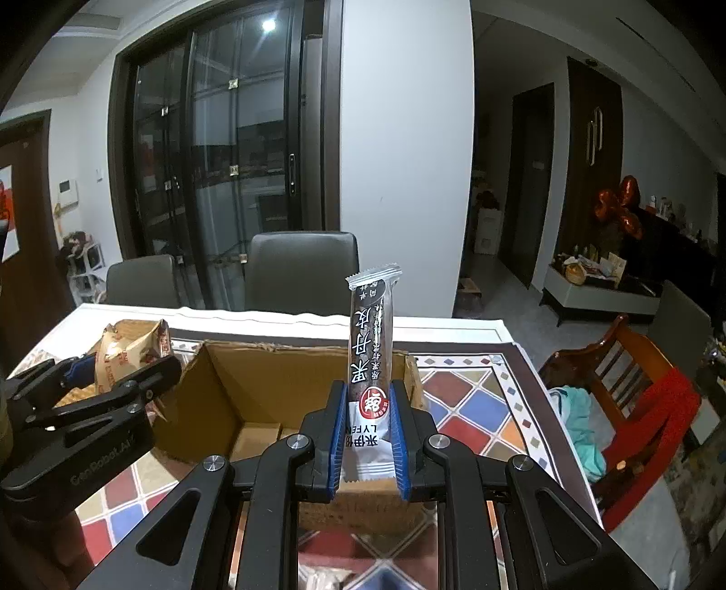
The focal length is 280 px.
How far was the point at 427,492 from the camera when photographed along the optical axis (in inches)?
2.62

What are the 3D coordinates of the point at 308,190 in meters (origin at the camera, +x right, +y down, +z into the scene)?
(-0.288, -0.603, 1.272)

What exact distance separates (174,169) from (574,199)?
2891 millimetres

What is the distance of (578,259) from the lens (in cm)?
173.7

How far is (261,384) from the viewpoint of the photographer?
303 mm

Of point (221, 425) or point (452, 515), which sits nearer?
point (452, 515)

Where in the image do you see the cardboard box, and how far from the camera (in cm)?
[227, 390], 31.4 cm

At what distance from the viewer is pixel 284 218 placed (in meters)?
1.367

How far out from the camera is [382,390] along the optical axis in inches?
4.50

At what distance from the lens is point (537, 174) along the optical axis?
7.118 ft

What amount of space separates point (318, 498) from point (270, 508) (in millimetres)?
18

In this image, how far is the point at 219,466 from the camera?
0.064 metres

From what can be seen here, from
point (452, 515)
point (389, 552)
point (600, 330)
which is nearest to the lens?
point (452, 515)

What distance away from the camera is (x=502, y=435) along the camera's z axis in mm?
342

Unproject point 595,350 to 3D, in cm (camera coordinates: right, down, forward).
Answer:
(58.9, 9.8, 54.2)

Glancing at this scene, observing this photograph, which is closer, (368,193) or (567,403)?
(567,403)

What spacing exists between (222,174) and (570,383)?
1746 millimetres

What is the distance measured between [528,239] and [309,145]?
2349mm
